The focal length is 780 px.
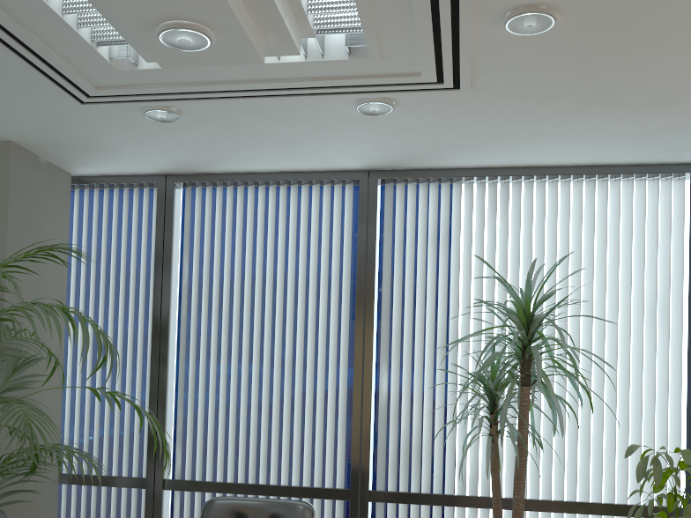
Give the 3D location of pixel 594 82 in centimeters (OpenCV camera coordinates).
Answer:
(123, -86, 404)

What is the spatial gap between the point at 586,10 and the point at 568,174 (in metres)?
2.21

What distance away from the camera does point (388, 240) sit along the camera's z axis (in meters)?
5.65

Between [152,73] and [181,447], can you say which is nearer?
[152,73]

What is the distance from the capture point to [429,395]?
5412 millimetres

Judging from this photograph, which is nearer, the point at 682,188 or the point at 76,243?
the point at 682,188

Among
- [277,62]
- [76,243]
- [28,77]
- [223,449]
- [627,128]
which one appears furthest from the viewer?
[76,243]

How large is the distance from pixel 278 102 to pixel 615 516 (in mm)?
3476

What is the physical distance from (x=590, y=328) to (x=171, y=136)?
3041mm

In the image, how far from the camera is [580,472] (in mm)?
5199

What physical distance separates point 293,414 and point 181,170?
1.96m

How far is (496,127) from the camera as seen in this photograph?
15.5ft

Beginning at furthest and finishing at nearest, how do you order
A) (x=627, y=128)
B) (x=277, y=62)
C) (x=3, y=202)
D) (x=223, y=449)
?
(x=223, y=449)
(x=3, y=202)
(x=627, y=128)
(x=277, y=62)

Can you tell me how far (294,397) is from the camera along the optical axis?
5582mm

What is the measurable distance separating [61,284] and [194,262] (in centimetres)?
99

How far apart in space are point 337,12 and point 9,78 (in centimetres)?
186

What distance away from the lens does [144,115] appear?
4.58 metres

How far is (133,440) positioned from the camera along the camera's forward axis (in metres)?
5.73

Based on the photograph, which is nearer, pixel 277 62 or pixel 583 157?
pixel 277 62

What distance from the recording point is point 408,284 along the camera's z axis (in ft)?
18.3

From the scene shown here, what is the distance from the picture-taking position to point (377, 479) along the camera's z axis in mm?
5386

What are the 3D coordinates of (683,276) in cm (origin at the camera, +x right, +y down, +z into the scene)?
(225, 12, 529)

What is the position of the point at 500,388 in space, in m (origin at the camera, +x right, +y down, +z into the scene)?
(0.91, 0.76, 4.54)
